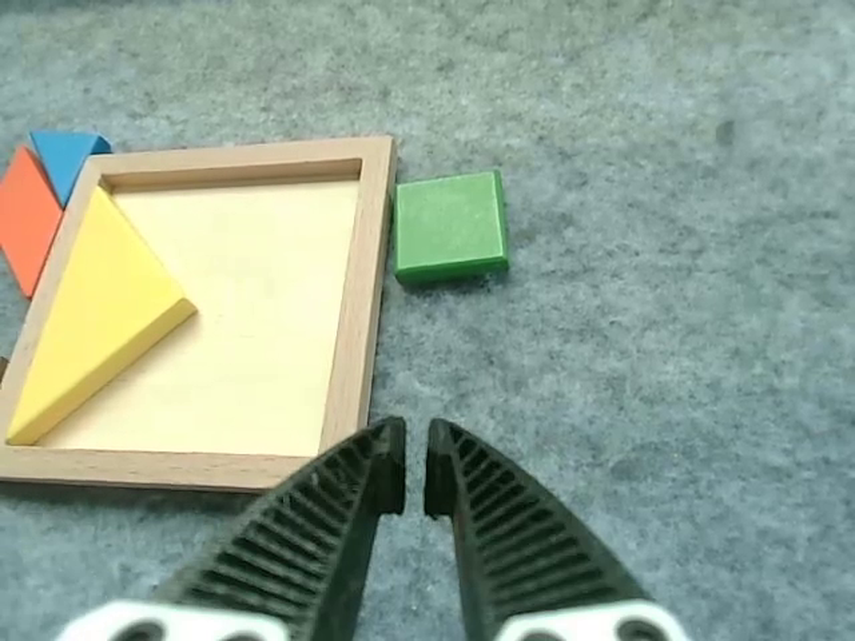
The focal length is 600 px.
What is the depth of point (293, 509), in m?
0.098
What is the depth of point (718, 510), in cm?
15.0
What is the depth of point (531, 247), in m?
0.190
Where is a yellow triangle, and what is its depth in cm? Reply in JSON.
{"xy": [116, 301], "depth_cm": 19.5}
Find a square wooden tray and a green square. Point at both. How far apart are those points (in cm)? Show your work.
Square wooden tray: at (271, 233), depth ≈ 20.7 cm
Green square: at (449, 219), depth ≈ 18.8 cm
Offset in the image plane ≈ 6.1 cm
Depth offset = 20.7 − 18.8 = 1.9 cm
Straight-line distance = √(offset in the image plane² + depth offset²) = √(6.1² + 1.9²) = 6.4 cm
